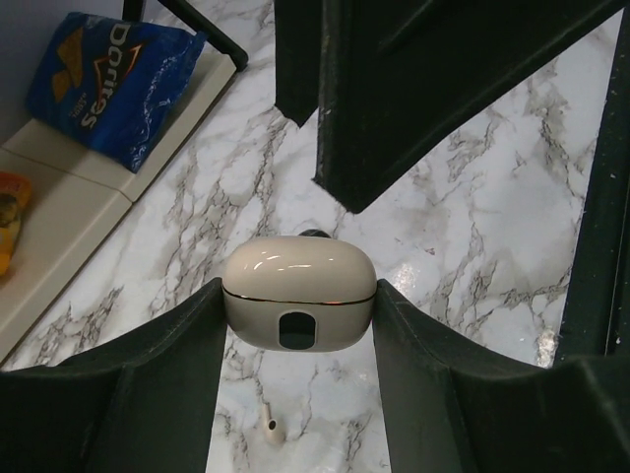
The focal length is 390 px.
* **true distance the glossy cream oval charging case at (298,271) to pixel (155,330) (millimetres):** 46
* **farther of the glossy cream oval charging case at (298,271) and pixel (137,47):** pixel (137,47)
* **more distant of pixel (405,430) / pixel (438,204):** pixel (438,204)
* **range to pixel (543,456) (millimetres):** 42
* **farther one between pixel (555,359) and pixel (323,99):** pixel (555,359)
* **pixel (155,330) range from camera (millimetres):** 95
